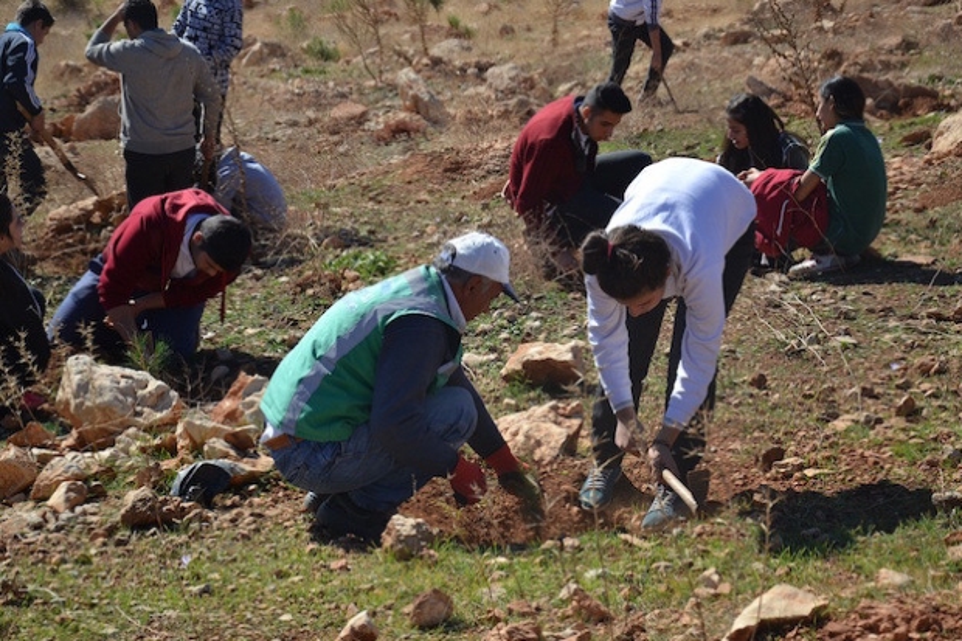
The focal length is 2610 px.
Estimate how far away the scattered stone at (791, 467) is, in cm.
903.0
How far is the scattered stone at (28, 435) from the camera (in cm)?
1031.3
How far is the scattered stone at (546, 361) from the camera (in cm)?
1087.6
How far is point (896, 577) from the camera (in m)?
6.817
